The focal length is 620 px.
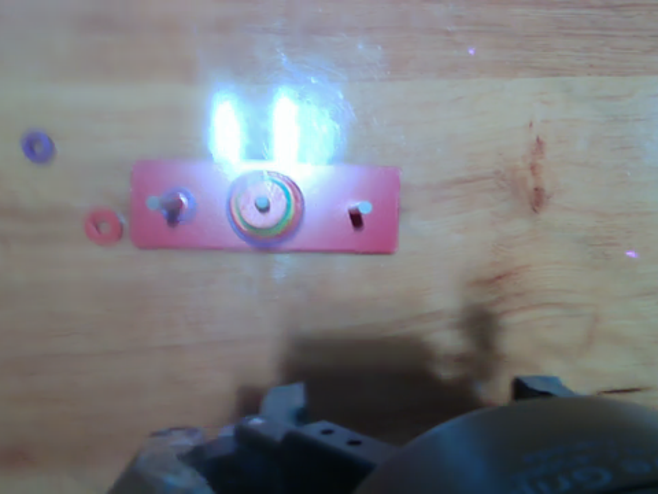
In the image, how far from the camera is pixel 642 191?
0.44 meters

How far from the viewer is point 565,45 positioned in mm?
430

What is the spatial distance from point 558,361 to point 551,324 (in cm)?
2.6

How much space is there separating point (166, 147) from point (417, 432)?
0.855ft

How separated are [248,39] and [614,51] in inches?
9.74

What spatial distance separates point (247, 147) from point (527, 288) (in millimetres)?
215

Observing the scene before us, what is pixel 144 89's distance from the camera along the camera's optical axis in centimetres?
41.6

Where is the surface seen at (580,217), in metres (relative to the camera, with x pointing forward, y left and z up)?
(0.435, -0.171, 0.020)

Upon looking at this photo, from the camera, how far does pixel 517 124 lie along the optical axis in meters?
0.43

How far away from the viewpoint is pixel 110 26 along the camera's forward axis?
0.41 meters

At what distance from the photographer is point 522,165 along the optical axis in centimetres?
43.1

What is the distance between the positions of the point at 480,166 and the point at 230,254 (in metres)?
0.18

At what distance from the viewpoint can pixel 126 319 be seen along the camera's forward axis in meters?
0.42

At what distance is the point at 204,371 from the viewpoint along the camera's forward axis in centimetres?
42.2

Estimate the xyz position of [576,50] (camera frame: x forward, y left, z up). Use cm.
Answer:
(43.1, -16.7, 13.3)

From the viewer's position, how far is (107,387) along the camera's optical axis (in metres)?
0.42

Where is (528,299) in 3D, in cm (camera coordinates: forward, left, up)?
(43.4, -13.7, -3.6)

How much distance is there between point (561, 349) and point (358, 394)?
0.469 feet
